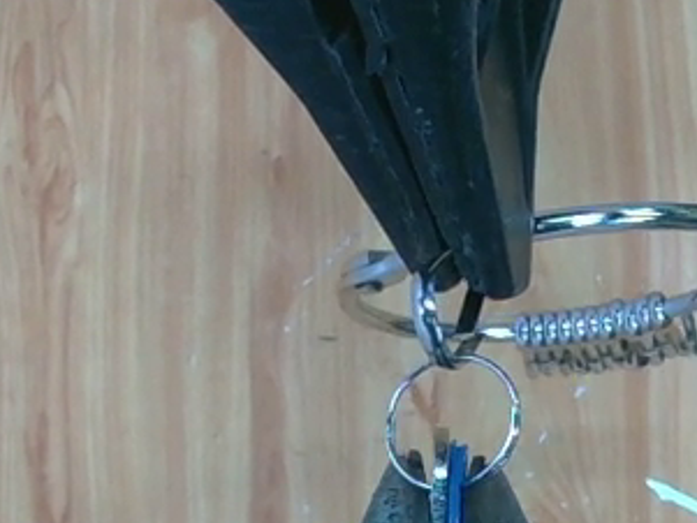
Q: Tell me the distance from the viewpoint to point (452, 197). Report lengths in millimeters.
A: Around 125 millimeters.
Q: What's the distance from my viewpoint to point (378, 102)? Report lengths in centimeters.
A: 11.9 centimeters.
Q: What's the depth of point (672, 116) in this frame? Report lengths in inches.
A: I'd estimate 14.0 inches.
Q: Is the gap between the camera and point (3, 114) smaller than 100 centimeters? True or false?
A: True
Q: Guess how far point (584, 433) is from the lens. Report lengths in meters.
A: About 0.343 meters from the camera.
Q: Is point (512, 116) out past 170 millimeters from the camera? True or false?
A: False
